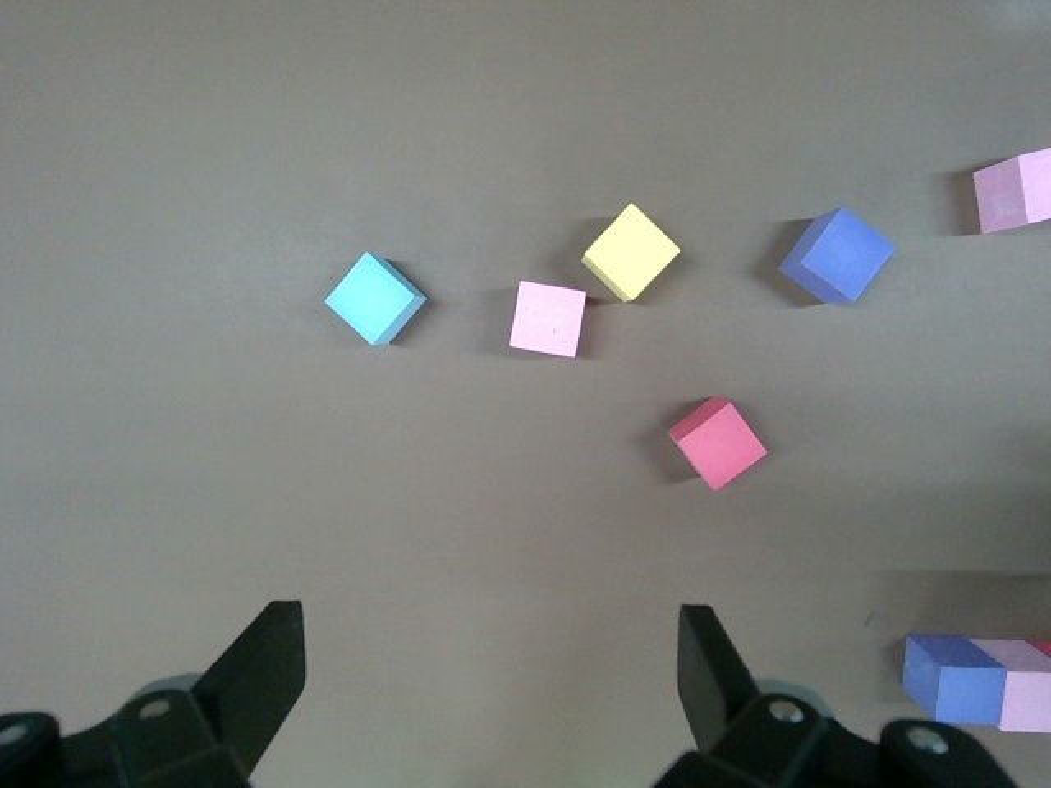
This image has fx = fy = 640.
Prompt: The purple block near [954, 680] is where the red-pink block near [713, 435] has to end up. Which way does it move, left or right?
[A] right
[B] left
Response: [A]

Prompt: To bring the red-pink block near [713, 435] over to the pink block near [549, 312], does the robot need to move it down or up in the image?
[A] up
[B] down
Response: [A]

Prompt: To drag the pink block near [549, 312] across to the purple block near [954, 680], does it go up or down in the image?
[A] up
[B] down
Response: [B]

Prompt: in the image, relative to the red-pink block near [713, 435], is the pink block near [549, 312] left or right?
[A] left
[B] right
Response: [A]

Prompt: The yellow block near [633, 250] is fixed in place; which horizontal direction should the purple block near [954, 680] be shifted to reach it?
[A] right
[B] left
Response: [B]

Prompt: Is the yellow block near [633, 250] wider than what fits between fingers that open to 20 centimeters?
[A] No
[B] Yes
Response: [A]

